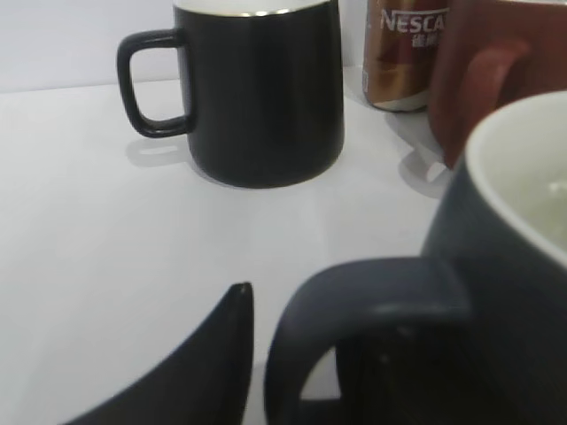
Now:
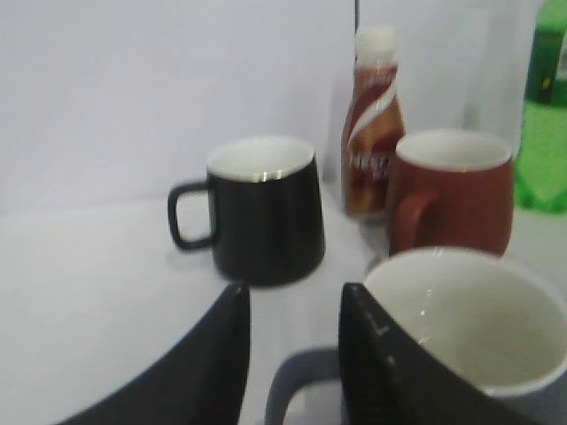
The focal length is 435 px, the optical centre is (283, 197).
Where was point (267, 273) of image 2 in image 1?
[264, 167]
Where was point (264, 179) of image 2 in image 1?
[260, 13]
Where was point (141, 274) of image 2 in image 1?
[89, 170]
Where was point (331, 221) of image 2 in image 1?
[350, 109]
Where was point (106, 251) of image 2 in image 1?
[45, 142]
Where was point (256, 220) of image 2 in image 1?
[249, 83]
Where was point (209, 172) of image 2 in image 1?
[177, 8]
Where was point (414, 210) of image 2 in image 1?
[496, 65]
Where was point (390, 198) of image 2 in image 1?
[443, 65]
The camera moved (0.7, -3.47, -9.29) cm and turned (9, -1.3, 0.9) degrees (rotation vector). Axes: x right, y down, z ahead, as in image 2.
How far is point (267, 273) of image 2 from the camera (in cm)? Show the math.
Same point in image 1: (264, 167)
Lens distortion: small
Corrected for the turn = (264, 167) rotated by (-9, 1.3, -0.9) degrees = (274, 236)
Parallax in y = 236 − 273 = -37 px
Pixels from centre = 236 − 197 = 39 px
Depth = (focal length × move down − pixels from centre × move ahead) ÷ parallax = (435 × (-3.47) − 39 × (-9.29)) ÷ (-37) = (-1509.45 − (-362.31)) ÷ (-37) = -1147.14 ÷ (-37) = 31.0 cm
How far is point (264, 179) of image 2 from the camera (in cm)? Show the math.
Same point in image 1: (260, 13)
Lens distortion: small
Corrected for the turn = (260, 13) rotated by (-9, 1.3, -0.9) degrees = (269, 90)
Parallax in y = 90 − 179 = -89 px
Pixels from centre = 90 − 197 = -107 px
Depth = (focal length × move down − pixels from centre × move ahead) ÷ parallax = (435 × (-3.47) − (-107) × (-9.29)) ÷ (-89) = (-1509.45 − 994.03) ÷ (-89) = -2503.48 ÷ (-89) = 28.1 cm
